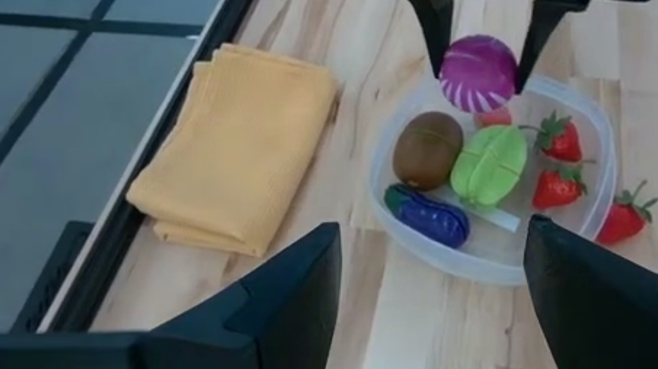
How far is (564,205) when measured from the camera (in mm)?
343

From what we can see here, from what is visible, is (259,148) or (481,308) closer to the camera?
(481,308)

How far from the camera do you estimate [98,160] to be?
65.08 inches

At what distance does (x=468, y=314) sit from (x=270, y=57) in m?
0.29

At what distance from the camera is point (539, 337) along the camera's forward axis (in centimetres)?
31.7

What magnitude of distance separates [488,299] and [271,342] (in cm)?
30.6

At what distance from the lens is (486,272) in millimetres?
301

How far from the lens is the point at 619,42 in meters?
0.41

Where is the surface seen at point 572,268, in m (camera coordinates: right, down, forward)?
(0.042, 0.015, 0.078)

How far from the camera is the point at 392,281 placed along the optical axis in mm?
363

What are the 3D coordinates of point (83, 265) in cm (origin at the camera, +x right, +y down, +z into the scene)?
(-20.2, 6.6, 42.1)

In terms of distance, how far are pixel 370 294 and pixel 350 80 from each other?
0.710 ft

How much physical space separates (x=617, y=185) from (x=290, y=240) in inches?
10.60

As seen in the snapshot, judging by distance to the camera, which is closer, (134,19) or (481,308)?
(481,308)

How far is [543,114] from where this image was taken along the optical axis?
1.231ft

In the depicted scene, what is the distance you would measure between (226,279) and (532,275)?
1.093ft

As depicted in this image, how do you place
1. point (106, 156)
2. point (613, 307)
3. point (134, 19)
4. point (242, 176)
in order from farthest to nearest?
point (134, 19) > point (106, 156) > point (242, 176) > point (613, 307)

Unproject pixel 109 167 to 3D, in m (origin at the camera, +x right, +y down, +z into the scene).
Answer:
(-0.705, -0.057, 1.621)

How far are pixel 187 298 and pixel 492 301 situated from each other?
0.790 ft

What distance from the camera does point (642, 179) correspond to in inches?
13.66

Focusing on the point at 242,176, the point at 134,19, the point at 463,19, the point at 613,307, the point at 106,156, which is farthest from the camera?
the point at 134,19

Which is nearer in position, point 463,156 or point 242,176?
point 463,156

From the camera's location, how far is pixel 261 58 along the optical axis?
1.484 ft
